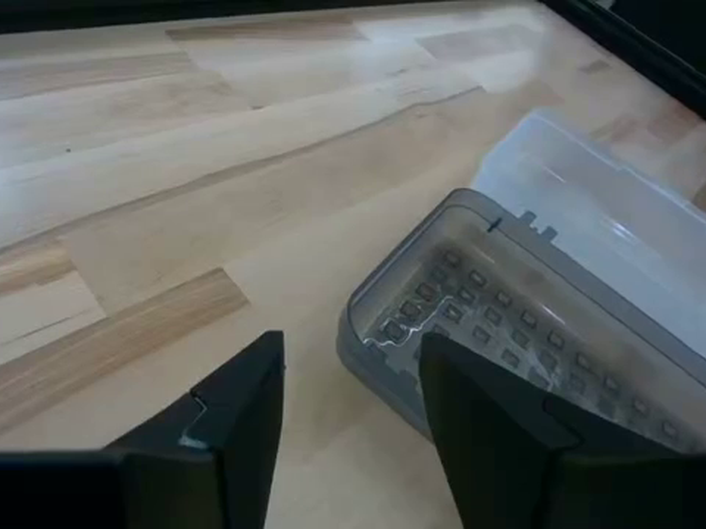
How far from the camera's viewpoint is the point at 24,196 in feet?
0.625

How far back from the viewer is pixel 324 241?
234 millimetres

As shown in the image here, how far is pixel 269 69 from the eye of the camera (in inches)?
12.06

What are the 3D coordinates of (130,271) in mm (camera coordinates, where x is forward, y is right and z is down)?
(188, -92, 3)

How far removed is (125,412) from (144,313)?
0.039m

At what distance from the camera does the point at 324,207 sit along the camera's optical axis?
0.818 feet

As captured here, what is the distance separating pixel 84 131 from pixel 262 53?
140mm

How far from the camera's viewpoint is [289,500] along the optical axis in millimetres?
162

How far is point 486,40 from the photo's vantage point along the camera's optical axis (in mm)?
457

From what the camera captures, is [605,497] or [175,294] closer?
[605,497]

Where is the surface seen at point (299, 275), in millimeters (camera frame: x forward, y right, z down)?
(216, -25, 5)

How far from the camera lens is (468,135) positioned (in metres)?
0.343

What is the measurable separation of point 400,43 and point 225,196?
24.2cm

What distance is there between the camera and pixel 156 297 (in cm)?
18.5

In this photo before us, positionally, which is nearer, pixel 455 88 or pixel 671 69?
pixel 455 88

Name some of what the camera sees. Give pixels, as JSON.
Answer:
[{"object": "lid", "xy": [527, 315]}]

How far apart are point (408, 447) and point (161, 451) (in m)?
0.150

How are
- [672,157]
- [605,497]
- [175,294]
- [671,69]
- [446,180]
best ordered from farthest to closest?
[671,69] > [672,157] > [446,180] > [175,294] > [605,497]
